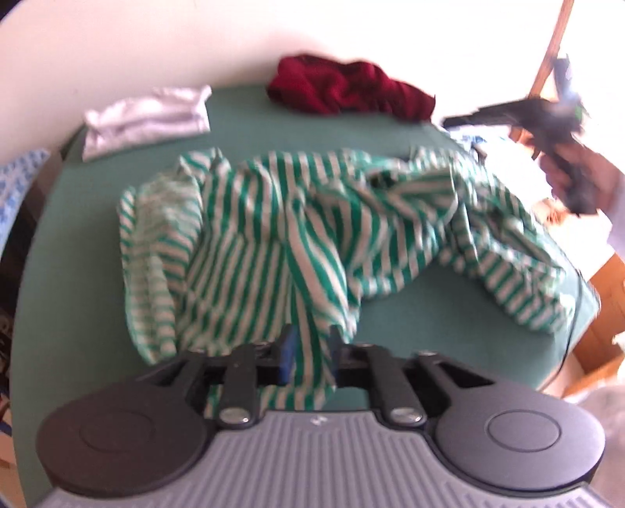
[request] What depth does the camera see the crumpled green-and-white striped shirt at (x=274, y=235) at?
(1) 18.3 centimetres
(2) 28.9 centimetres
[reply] 2
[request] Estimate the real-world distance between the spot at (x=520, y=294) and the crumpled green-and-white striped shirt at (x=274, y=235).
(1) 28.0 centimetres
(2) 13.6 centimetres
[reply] 1
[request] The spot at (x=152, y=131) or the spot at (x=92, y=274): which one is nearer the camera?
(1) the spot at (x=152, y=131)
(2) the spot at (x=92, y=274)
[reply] 2
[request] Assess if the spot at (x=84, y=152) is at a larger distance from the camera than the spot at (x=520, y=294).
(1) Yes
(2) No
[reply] 1
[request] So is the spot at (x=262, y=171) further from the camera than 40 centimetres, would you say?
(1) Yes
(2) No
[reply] 2
